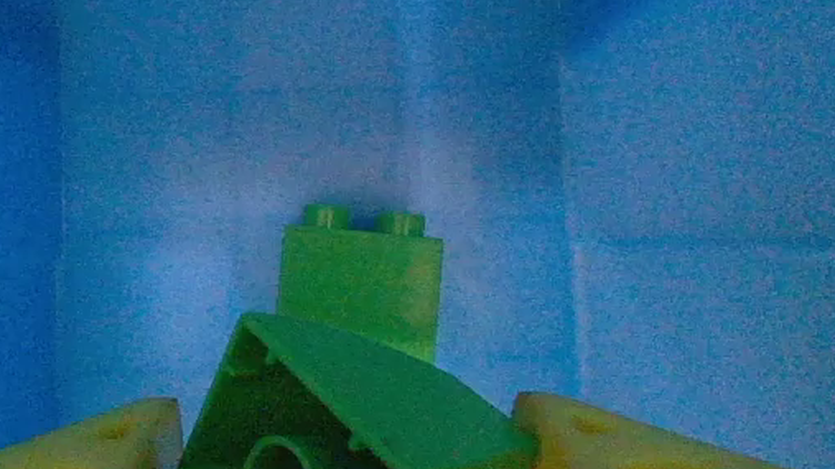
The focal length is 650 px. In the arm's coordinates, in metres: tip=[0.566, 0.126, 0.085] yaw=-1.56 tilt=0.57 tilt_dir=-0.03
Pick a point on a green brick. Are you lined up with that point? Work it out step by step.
Green brick: at (369, 283)
Where the gripper would land: (346, 430)
Error right in the picture ≈ 0.005 m
Error up in the picture ≈ 0.020 m
Picture right, in the arm's axes = (cos(yaw), sin(yaw)) = (cos(-1.56), sin(-1.56)) = (0.011, -1.000)
Picture up, in the arm's axes = (-sin(yaw), cos(yaw)) = (1.000, 0.011)
Move = error right · picture right + error up · picture up = 0.005 · (0.011, -1.000) + 0.020 · (1.000, 0.011) = (0.020, -0.005) m
New position = tip + move = (0.566, 0.126) + (0.020, -0.005) = (0.586, 0.121) m
Length of the move = √(0.020² + (-0.005)²) = 0.021 m
Lined up (within 0.02 m)? 0.021 ≥ 0.02, so no
